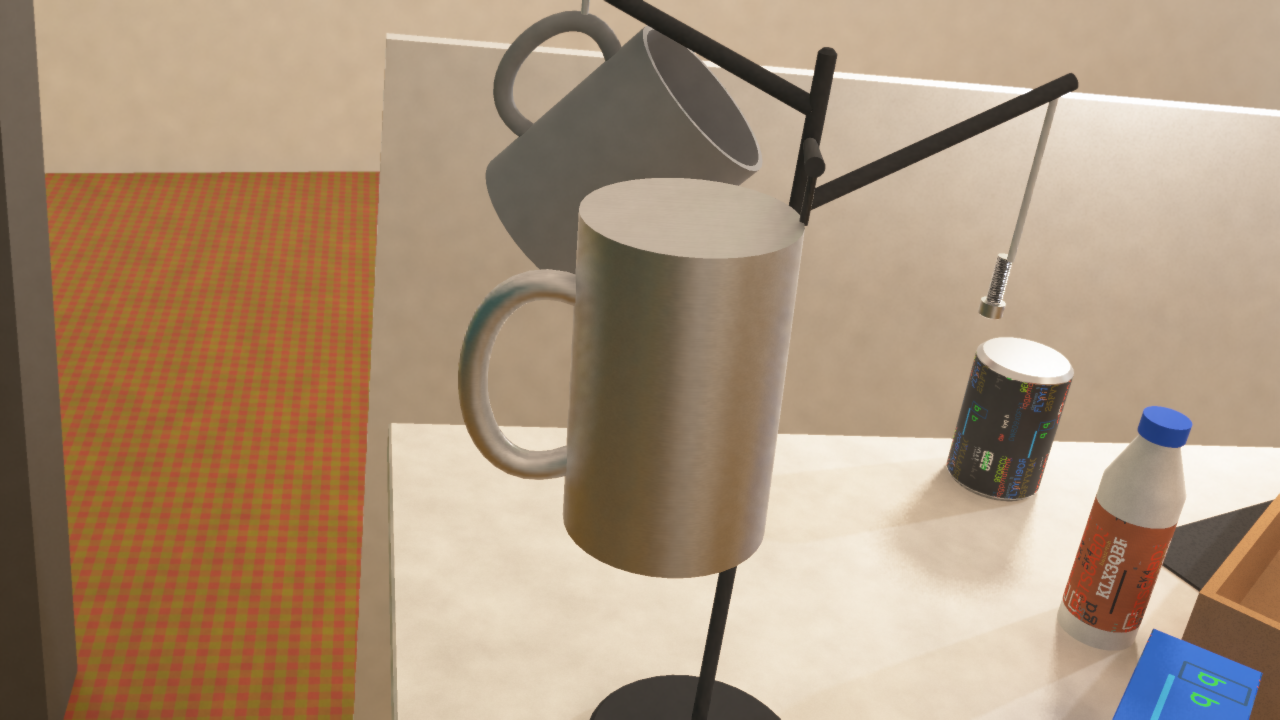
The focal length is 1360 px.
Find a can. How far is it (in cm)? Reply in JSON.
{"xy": [1009, 418], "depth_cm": 102.7}
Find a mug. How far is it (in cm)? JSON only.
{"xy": [659, 372], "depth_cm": 41.0}
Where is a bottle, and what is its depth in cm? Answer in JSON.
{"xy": [1127, 534], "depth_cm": 86.7}
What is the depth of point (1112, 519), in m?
0.87
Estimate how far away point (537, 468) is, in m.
0.46
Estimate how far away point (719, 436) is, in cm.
42.1
